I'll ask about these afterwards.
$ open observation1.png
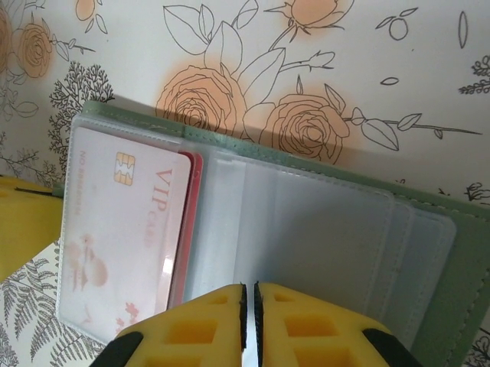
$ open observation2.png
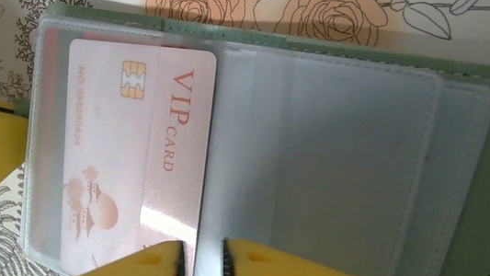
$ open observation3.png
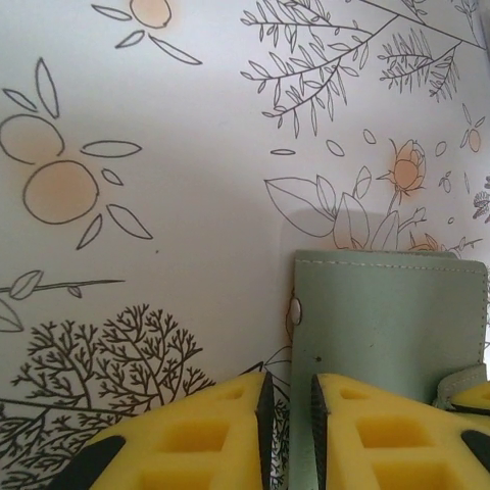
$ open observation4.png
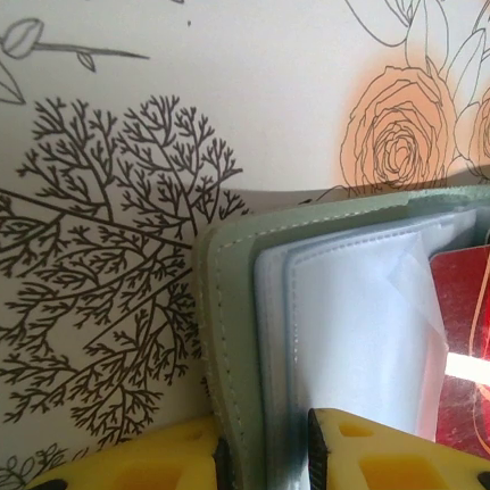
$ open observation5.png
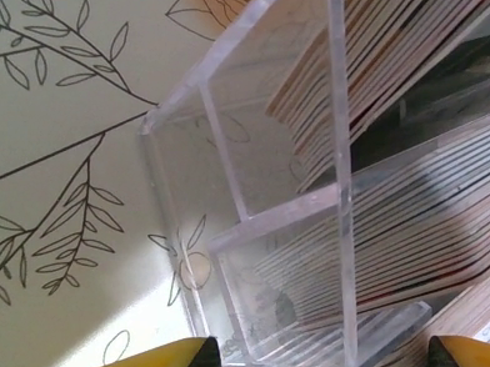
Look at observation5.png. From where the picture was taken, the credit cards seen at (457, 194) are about 7 cm away.
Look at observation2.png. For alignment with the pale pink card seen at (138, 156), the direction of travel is left.
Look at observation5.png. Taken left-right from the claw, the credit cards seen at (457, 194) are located 2 cm to the right.
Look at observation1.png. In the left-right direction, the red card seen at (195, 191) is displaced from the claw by 2 cm to the left.
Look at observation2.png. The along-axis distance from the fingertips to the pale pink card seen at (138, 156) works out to 3 cm.
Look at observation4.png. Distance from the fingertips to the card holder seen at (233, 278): 4 cm.
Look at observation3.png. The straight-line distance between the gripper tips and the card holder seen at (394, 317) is 3 cm.
